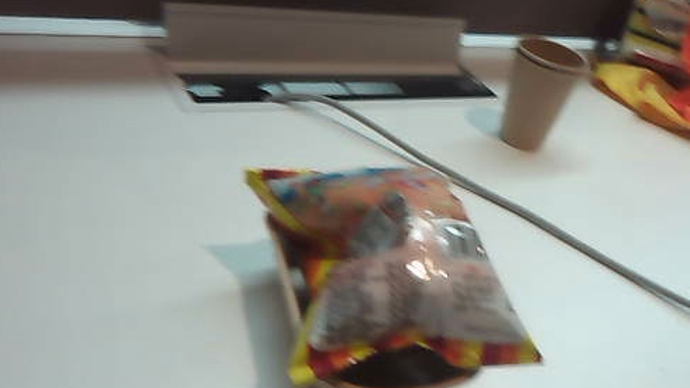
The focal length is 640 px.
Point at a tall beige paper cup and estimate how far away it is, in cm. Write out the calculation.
Position in the image: (546, 69)
Endpoints: (510, 144), (560, 43)
Size in the image = √((560 - 510)² + (144 - 43)²) = 113 px
Real size ≈ 11.8 cm
Distance from the camera = focal length × real size / size in the image = 640 × 11.8 / 113 = 66.8 cm
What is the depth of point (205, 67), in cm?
67.0
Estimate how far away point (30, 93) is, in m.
0.553
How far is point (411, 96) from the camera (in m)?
0.745
